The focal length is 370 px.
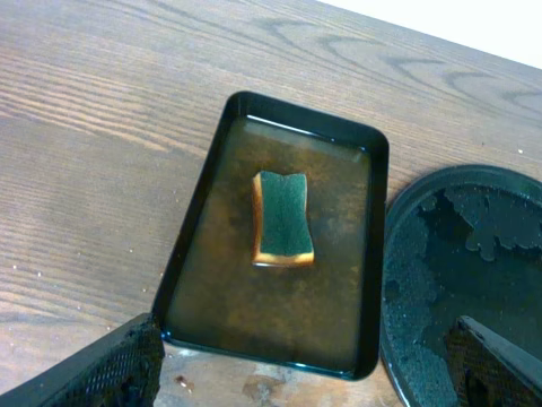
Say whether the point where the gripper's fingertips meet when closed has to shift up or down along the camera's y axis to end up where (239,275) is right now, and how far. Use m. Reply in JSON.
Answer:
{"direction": "down", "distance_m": 0.033}

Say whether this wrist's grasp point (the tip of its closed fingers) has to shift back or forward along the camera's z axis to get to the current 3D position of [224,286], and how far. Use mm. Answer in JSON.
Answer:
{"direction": "forward", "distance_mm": 247}

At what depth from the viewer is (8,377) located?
291 mm

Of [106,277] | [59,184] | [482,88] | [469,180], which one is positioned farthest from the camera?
[482,88]

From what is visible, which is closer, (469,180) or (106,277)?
(106,277)

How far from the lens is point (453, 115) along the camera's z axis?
505 mm

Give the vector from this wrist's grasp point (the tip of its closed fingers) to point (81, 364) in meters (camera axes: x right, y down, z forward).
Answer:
(-0.042, -0.005, -0.025)

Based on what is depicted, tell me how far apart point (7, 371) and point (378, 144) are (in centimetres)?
39.6

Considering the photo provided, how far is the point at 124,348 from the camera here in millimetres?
81

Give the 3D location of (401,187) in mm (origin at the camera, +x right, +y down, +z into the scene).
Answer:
(158, -20, 430)

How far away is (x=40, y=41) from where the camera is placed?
1.473 ft

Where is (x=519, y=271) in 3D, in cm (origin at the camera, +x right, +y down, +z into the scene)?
(28.7, 7.9, 39.5)

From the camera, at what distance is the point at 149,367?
0.095 meters

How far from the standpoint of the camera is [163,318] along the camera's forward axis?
0.317m

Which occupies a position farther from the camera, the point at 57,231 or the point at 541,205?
the point at 541,205

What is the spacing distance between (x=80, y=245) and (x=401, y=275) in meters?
0.309

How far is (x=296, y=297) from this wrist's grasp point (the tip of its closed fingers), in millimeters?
258

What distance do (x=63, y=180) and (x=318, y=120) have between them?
0.269 metres

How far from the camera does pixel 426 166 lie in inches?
17.79

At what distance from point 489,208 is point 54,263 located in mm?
469

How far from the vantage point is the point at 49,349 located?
303 millimetres

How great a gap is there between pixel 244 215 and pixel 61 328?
181 millimetres

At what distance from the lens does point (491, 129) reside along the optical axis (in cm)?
50.5

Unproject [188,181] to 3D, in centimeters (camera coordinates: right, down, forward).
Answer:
(-8.5, -2.3, 39.1)

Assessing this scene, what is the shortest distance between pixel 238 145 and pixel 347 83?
193 millimetres

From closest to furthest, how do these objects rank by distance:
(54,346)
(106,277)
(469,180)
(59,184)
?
(54,346)
(106,277)
(59,184)
(469,180)

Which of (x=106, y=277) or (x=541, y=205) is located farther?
(x=541, y=205)
